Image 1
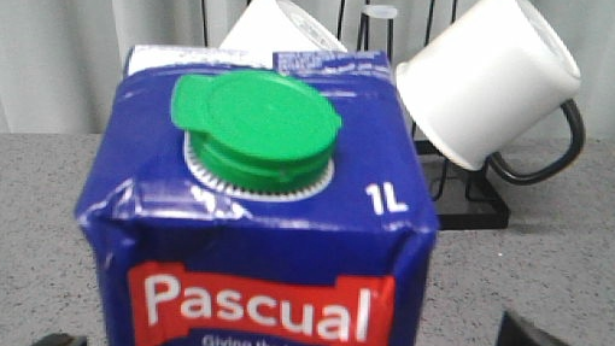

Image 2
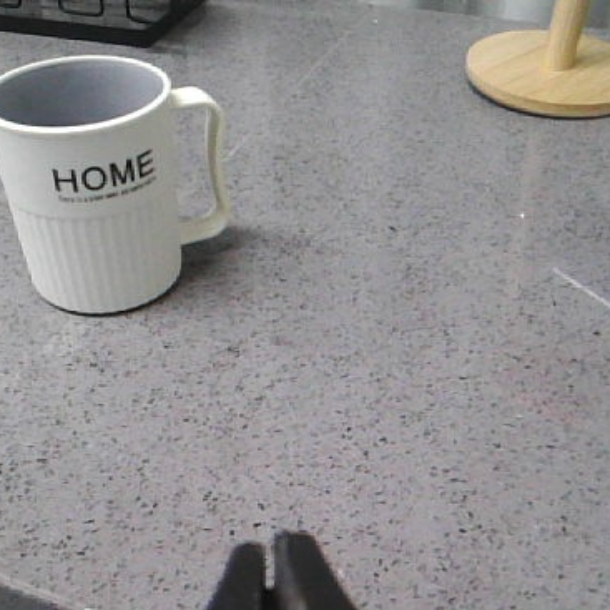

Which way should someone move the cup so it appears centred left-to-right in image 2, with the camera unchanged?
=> right
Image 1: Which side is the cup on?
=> right
